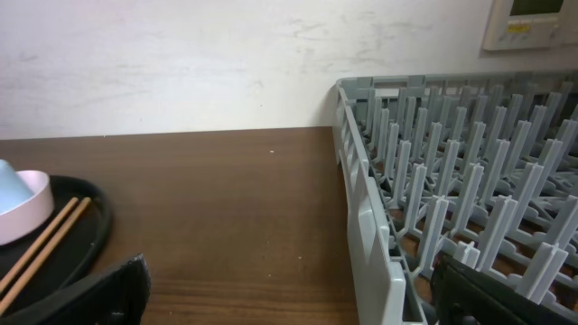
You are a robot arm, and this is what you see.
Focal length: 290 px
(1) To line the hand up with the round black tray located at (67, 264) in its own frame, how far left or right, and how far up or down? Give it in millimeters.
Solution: left by 243, then down by 166
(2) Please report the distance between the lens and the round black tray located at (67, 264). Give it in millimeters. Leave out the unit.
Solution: 321
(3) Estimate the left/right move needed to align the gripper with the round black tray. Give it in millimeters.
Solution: left by 243
